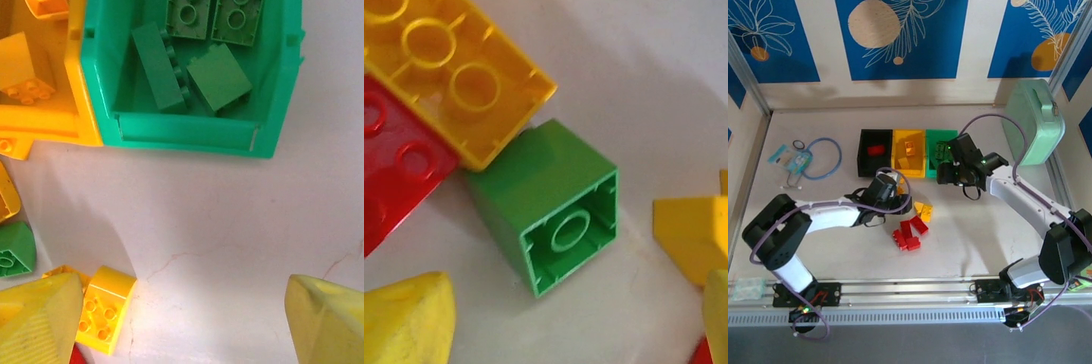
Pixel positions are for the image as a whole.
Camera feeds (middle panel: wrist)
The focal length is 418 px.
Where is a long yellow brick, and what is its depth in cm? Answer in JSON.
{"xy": [419, 42], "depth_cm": 10.5}
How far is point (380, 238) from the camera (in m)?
0.095
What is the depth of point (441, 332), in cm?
8.6
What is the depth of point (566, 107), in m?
0.140
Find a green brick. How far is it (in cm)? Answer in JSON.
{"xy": [549, 207], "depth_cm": 10.2}
